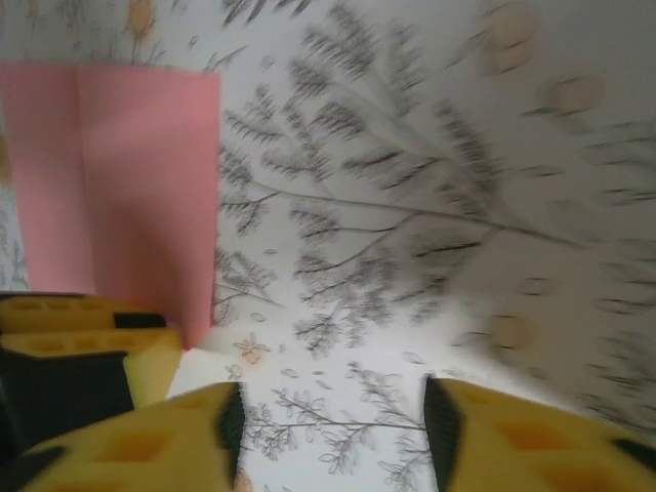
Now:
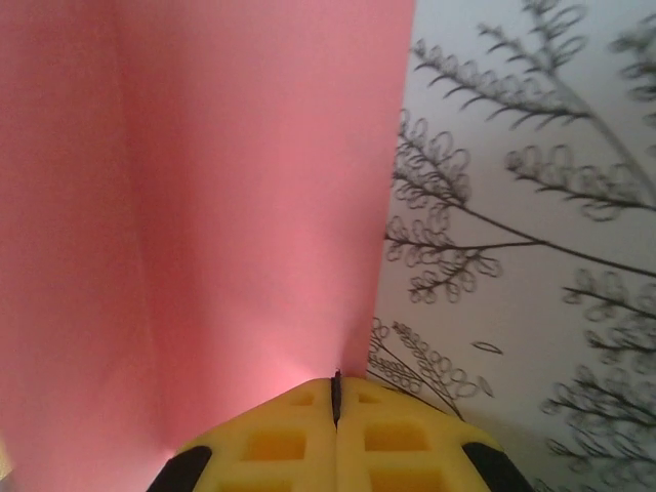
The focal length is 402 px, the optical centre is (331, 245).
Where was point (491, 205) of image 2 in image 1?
[259, 179]
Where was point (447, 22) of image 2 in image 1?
[233, 101]
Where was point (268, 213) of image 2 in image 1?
[170, 203]
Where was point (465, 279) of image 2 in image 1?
[256, 218]
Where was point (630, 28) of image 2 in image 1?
[284, 104]
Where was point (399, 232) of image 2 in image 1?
[229, 200]
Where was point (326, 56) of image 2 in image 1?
[191, 117]
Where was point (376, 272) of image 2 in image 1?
[222, 225]
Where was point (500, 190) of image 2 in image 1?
[261, 171]
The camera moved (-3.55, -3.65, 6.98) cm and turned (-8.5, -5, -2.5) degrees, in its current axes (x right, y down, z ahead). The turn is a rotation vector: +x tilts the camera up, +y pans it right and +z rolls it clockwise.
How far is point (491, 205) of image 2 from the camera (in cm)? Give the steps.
Match in image 1: (259, 179)
Lens distortion: small
With the camera's turn undone = (259, 179) rotated by (8.5, 5, 2.5) degrees = (297, 114)
Shift in x = 297 - 491 = -194 px
Pixels from centre = 297 - 331 = -34 px
Depth = (focal length · move right - pixels from centre · move ahead) / shift = (402 · (-3.55) - (-34) · 6.98) / (-194) = (-1427.1 - (-237.32)) / (-194) = -1189.78 / (-194) = 6.1 cm
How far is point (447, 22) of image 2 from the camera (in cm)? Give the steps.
Match in image 1: (233, 101)
Lens distortion: small
With the camera's turn undone = (233, 101) rotated by (8.5, 5, 2.5) degrees = (272, 29)
Shift in x = 272 - 447 = -175 px
Pixels from centre = 272 - 331 = -59 px
Depth = (focal length · move right - pixels from centre · move ahead) / shift = (402 · (-3.55) - (-59) · 6.98) / (-175) = (-1427.1 - (-411.82)) / (-175) = -1015.28 / (-175) = 5.8 cm
